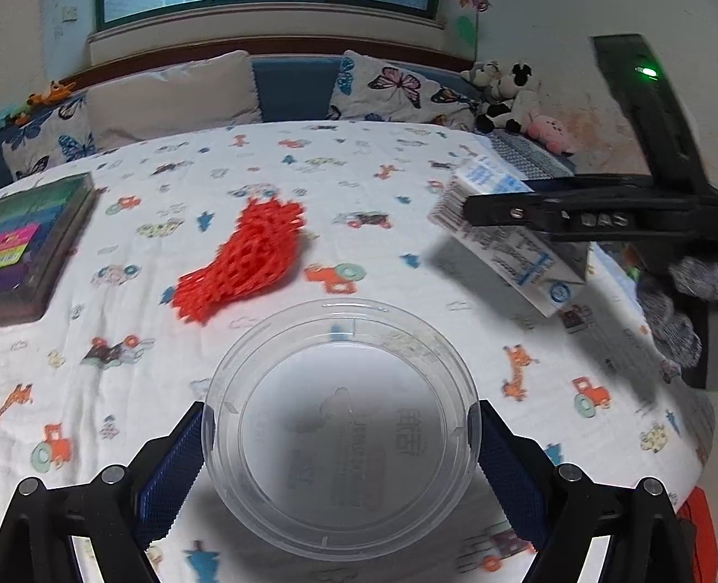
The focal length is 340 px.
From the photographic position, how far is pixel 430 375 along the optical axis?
4.88 inches

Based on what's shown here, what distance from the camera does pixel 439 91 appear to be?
44.82 inches

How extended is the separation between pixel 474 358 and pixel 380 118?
3.616ft

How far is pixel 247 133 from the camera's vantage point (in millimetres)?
465

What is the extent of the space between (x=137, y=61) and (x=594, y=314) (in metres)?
1.691

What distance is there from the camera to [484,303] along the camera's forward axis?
0.257 meters

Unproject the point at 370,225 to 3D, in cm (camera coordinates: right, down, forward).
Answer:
(1.1, -6.2, 31.1)

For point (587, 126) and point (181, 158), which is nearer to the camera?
point (181, 158)

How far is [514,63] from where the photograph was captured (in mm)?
1065

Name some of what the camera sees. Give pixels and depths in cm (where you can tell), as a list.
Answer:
- clear round plastic container [339,449]
- red foam net [244,263]
- patterned sheet [64,378]: 15.7 cm

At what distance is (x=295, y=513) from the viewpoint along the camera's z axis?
0.316 ft

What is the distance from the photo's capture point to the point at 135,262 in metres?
0.245

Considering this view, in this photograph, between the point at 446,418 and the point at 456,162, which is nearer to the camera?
the point at 446,418

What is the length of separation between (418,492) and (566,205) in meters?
0.132

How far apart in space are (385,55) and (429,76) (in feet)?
0.959

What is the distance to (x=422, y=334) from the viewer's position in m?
0.131

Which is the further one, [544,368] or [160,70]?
[160,70]

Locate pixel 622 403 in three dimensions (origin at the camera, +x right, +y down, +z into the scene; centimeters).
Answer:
(21.7, 8.5, 20.2)
